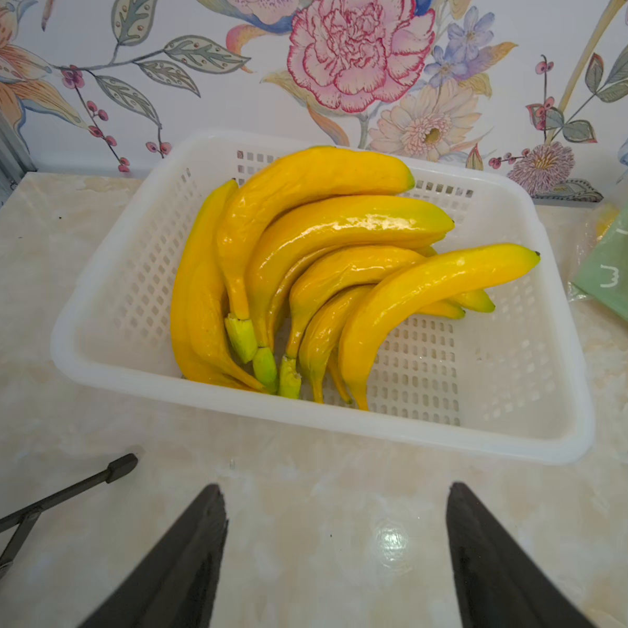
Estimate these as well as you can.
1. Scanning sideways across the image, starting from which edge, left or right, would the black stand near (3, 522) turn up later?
right
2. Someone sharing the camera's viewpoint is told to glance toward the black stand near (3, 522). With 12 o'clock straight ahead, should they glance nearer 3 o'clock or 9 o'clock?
9 o'clock
